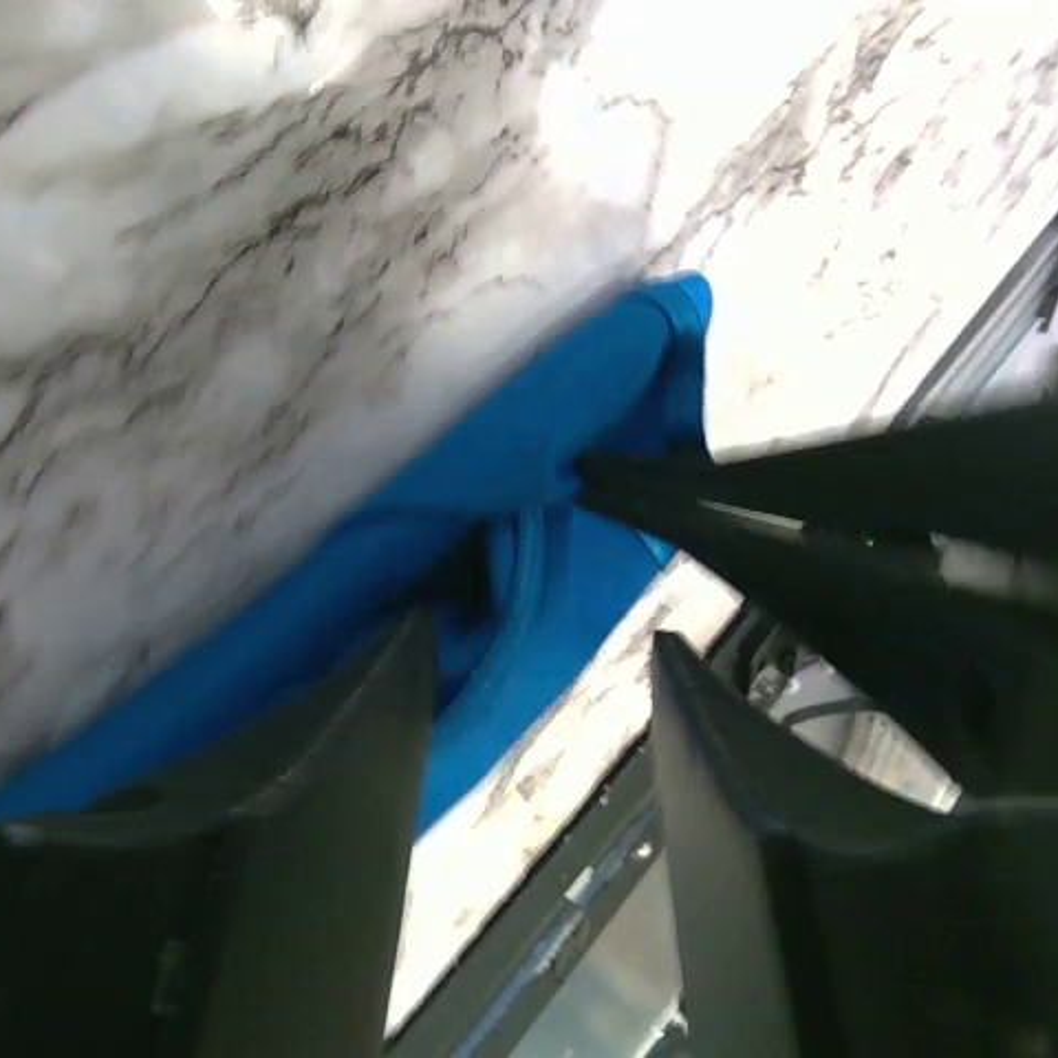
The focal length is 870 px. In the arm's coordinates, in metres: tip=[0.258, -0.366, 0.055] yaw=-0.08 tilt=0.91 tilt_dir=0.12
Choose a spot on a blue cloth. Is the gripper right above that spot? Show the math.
Blue cloth: pixel (613, 386)
Going straight down, the gripper lands at: (435, 583)
Offset right in the picture ≈ 0.050 m
Offset up in the picture ≈ 0.020 m
Picture right, in the arm's axes = (cos(yaw), sin(yaw)) = (cos(-0.08), sin(-0.08)) = (0.997, -0.080)
Picture up, in the arm's axes = (-sin(yaw), cos(yaw)) = (0.080, 0.997)
Move = offset right × picture right + offset up × picture up = 0.050 × (0.997, -0.080) + 0.020 × (0.080, 0.997) = (0.051, 0.016) m
Goal = tip + move = (0.258, -0.366) + (0.051, 0.016) = (0.309, -0.350) m
Distance to move = √(0.051² + 0.016²) = 0.053 m
Lined up (within 0.02 m)? 0.053 ≥ 0.02, so no
